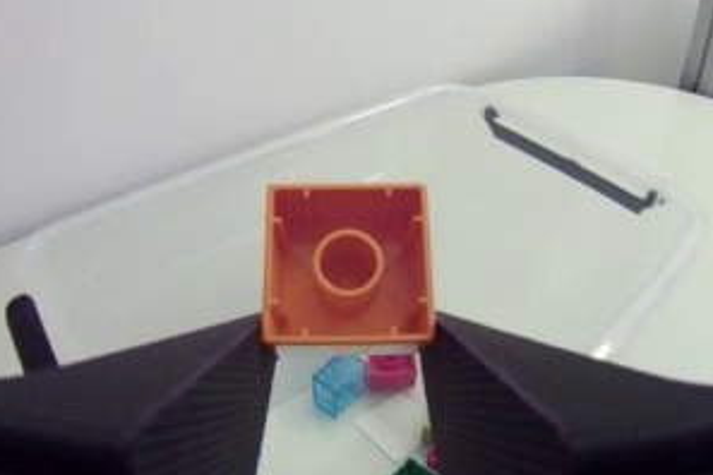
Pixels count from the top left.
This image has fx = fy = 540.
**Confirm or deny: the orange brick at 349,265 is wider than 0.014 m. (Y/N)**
Y

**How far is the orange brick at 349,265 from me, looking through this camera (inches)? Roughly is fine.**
4 in

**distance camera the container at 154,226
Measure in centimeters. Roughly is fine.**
24 cm

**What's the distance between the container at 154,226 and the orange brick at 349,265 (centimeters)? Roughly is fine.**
16 cm

